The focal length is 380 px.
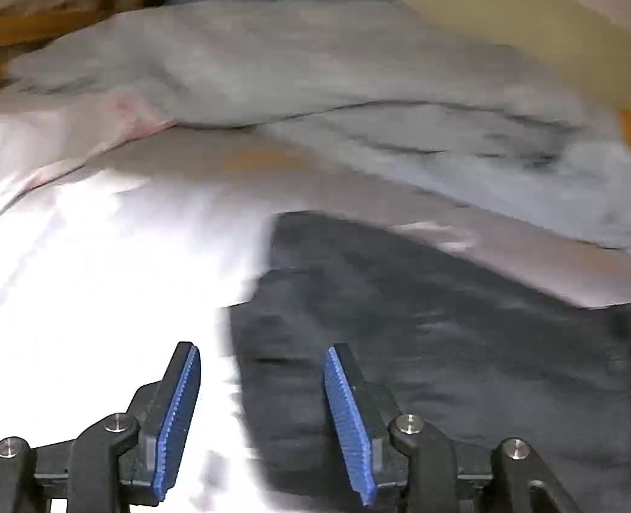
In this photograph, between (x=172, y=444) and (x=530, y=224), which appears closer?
(x=172, y=444)

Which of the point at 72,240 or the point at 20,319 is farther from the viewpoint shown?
the point at 72,240

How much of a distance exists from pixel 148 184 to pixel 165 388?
0.393 metres

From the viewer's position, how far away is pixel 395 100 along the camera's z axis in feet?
2.056

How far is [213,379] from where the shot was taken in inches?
8.31

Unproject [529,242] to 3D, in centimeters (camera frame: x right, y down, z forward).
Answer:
(31.5, -2.0, 48.5)

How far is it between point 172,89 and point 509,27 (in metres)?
0.966

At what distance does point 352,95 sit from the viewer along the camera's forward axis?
611mm

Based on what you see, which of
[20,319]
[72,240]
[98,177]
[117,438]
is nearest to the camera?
[117,438]

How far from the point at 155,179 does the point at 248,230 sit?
0.167 metres

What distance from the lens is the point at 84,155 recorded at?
1.504 ft

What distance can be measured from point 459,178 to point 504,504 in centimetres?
58.3

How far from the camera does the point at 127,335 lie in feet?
0.733

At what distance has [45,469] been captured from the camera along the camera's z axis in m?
0.056

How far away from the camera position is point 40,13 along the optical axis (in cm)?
59.0

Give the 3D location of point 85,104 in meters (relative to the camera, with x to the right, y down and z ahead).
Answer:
(-0.358, -0.247, 0.479)

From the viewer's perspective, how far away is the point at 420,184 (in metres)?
0.575

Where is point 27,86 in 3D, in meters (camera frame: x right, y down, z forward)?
(-0.566, -0.352, 0.530)

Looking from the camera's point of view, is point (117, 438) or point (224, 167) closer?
point (117, 438)

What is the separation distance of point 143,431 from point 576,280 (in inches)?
20.71

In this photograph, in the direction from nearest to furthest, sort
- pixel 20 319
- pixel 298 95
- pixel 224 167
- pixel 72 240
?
pixel 20 319 → pixel 72 240 → pixel 224 167 → pixel 298 95

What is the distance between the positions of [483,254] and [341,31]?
1.665ft

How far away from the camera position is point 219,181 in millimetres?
457
